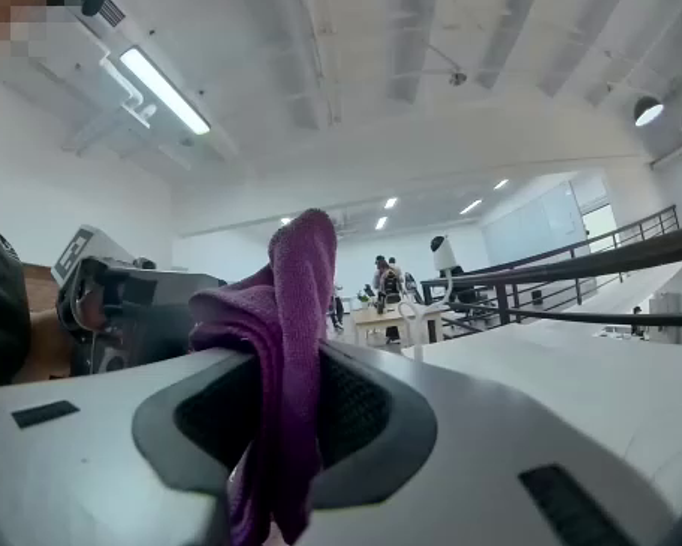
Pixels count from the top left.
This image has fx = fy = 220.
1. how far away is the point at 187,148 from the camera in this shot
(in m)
2.58 meters
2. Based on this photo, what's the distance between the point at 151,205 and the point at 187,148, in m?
1.10 meters
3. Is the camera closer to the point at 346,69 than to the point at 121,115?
no
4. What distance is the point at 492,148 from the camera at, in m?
3.09 meters
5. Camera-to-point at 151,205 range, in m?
2.65 meters
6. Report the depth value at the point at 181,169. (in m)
2.95 meters
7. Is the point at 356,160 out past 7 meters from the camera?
no
